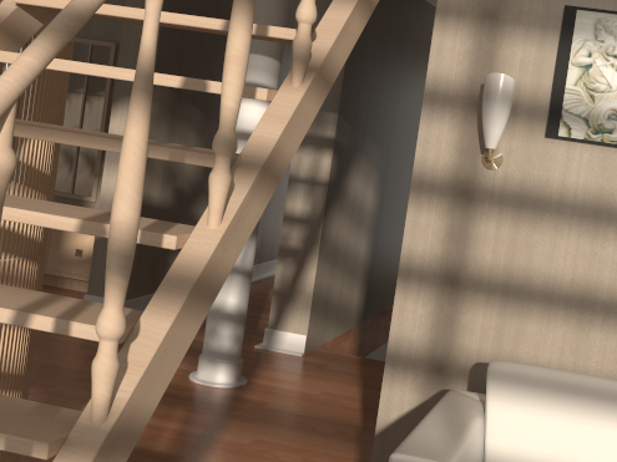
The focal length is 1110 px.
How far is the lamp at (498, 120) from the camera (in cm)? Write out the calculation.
Edge pixels: (500, 73), (488, 169)
Physical span: about 35.6 cm
Span in the image = sqrt((500 - 488)^2 + (169 - 73)^2) = 97 px
Depth = focal length * physical span / span in the image = 1110 * 35.6 / 97 = 407.4 cm
